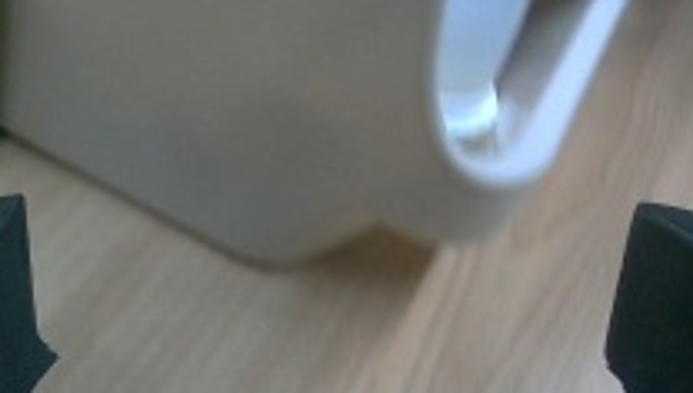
How far back from the lens is pixel <288, 34>? (Unit: cm) Round it.
Answer: Around 11 cm
Of pixel <328, 78> and pixel <308, 324>, which has the smaller depth?
Answer: Pixel <328, 78>
Is it more than 9 cm from the camera to pixel <114, 238>? (yes/no)
Answer: Yes
How far back from the lens is pixel <228, 208>? (Unit: cm) Round it.
Answer: Around 16 cm
Find the distance between pixel <628, 108> and the camera. (Unit: cm) Round it.
Answer: Around 22 cm
In the actual world, pixel <228, 208> is how far from pixel <308, 324>? (Unit: cm) Round it.
Answer: Around 3 cm
what depth is pixel <398, 188> at
(Unit: cm) Round it.
Answer: Around 13 cm
